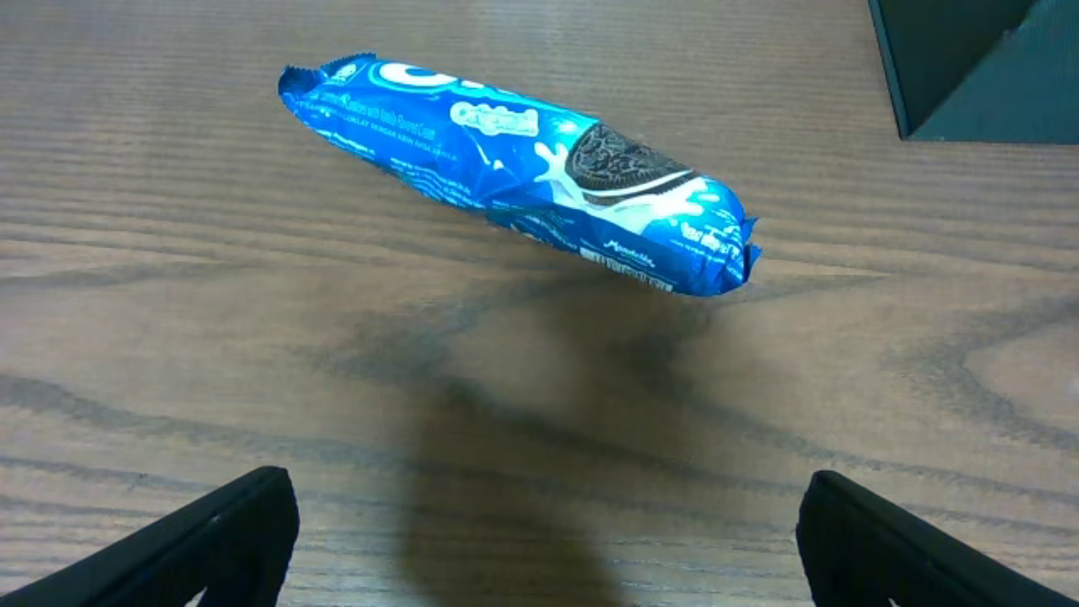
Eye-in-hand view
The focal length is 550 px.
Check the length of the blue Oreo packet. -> Approximately 18.4cm
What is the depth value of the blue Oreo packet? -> Approximately 19.4cm
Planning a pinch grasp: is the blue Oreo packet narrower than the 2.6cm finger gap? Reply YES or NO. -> NO
